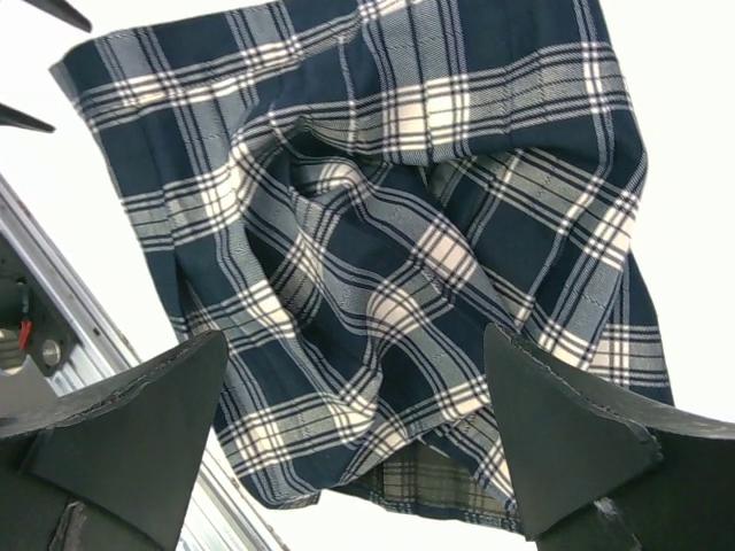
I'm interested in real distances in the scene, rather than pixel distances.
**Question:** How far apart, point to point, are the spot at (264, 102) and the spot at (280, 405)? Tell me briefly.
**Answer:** Looks like 7.7 inches.

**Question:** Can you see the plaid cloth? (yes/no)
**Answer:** yes

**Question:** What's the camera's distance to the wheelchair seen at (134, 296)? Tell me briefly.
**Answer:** I can't find the wheelchair in this picture.

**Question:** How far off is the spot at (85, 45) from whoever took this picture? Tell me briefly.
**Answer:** Depth: 10.5 inches.

